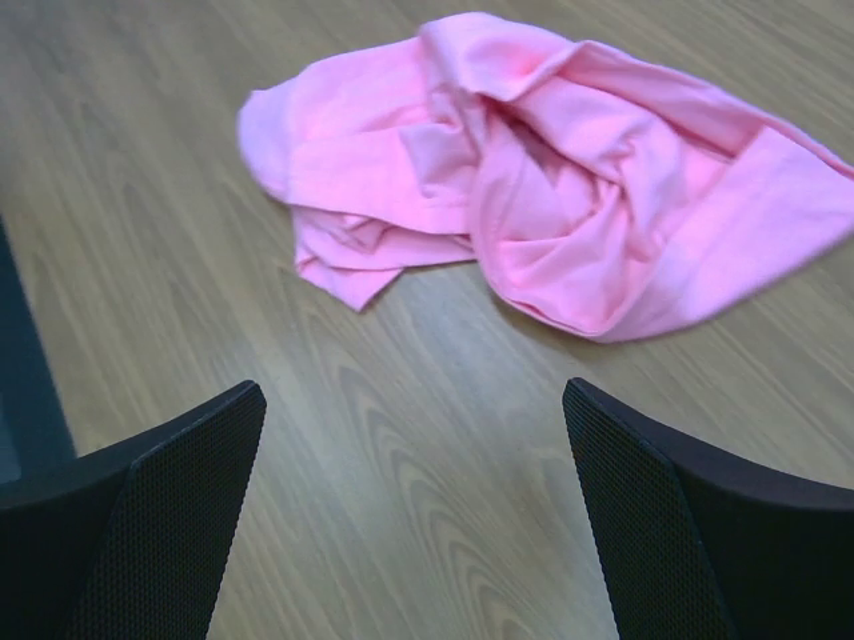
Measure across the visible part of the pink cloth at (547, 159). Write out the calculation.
Actual size ≈ 16.8 cm
Edges: (527, 312), (563, 38)
Size in pixels = √((563 - 527)² + (312 - 38)²) = 276 px
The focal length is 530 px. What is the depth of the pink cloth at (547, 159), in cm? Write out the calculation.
Distance = focal length · actual size / size in pixels = 530 · 16.8 / 276 = 32.3 cm
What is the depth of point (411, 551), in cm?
29.5
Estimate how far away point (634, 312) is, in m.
0.31
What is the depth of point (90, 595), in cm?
7.6
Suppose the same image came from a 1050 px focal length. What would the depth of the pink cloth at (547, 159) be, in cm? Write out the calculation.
Distance = focal length · actual size / size in pixels = 1050 · 16.8 / 276 = 63.9 cm
